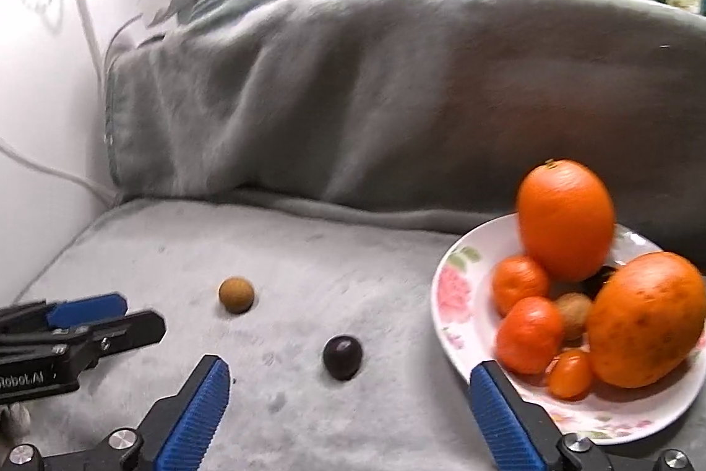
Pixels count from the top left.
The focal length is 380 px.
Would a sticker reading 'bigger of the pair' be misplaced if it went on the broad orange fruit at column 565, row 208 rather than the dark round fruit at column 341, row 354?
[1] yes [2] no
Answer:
[2]
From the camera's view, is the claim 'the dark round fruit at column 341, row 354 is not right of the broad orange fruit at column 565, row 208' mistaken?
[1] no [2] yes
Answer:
[1]
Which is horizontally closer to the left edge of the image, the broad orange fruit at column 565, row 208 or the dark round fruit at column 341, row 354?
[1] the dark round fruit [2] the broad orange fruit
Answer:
[1]
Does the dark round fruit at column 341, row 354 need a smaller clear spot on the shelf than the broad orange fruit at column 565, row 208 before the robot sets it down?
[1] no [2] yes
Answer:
[2]
